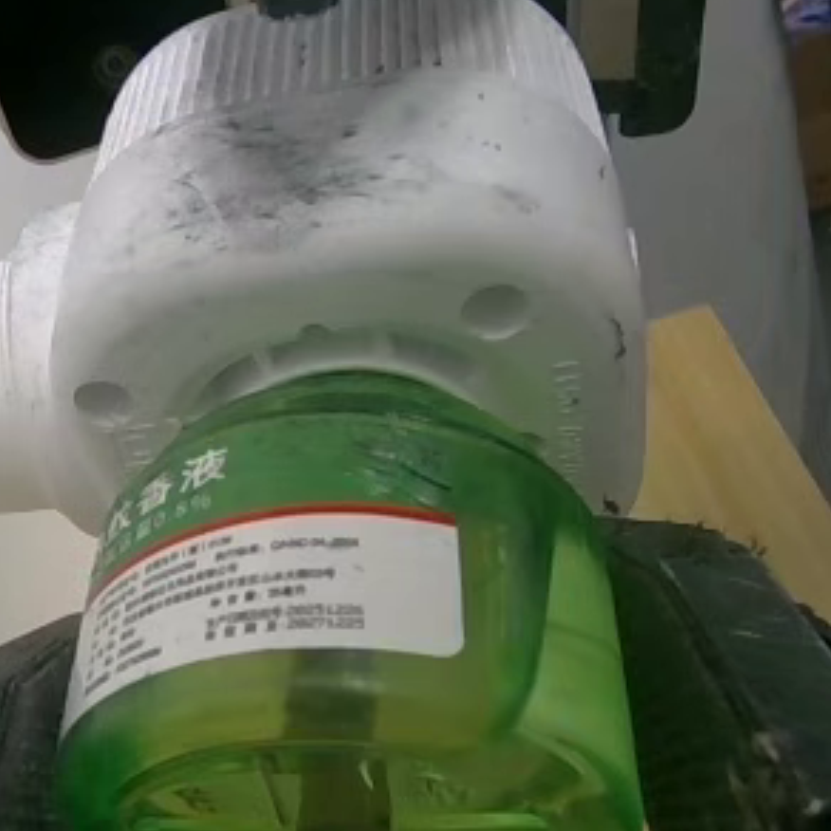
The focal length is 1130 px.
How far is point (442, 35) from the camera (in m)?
0.095
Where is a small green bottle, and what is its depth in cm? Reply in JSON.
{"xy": [348, 715], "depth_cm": 6.5}
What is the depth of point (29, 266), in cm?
10.8
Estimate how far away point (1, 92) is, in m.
0.157
